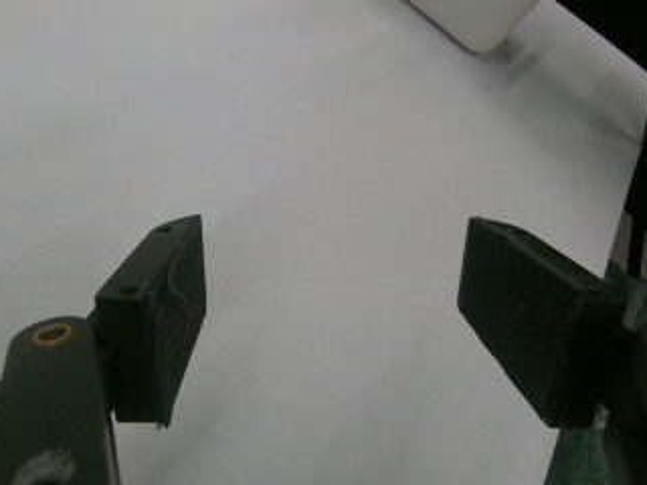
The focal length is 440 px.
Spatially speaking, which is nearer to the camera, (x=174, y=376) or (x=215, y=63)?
(x=174, y=376)

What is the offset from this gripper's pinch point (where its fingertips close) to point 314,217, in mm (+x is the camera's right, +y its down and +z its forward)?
(-6, -14, 101)

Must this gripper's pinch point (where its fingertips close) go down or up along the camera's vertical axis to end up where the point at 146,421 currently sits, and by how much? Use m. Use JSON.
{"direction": "down", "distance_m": 0.029}

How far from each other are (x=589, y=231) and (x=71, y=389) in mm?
324

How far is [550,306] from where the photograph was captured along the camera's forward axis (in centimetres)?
8.1

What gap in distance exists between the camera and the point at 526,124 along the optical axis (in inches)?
13.23

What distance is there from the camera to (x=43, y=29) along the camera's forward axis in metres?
0.20

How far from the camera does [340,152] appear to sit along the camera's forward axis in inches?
9.54

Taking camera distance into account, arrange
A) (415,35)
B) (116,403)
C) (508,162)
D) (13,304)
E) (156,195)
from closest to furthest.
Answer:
(116,403), (13,304), (156,195), (508,162), (415,35)

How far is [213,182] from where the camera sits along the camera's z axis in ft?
0.65

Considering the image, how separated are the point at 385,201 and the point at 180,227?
15.5cm

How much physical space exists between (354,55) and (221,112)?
0.380 feet

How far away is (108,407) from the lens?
57mm

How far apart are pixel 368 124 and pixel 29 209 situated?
0.18 meters

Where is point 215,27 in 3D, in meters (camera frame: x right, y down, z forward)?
(-0.063, -0.125, 0.250)

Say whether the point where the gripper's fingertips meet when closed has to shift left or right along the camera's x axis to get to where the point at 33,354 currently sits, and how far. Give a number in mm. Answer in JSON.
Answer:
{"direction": "left", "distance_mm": 44}

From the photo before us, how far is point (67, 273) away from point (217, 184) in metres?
0.07

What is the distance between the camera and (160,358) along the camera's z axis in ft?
0.24

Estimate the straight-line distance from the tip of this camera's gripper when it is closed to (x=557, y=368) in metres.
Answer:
0.06

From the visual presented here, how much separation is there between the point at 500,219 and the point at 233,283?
17.2 centimetres

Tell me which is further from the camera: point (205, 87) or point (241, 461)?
point (205, 87)

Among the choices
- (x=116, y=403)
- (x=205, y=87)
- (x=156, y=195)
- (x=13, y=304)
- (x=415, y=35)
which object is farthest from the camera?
(x=415, y=35)

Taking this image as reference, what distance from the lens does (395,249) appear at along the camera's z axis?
0.737ft

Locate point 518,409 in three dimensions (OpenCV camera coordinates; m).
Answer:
(0.090, 0.077, 0.209)

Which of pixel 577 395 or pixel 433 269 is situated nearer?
pixel 577 395

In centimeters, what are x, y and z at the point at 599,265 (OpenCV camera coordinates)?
(17.4, 1.5, 29.1)

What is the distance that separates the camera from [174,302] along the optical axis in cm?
8.3
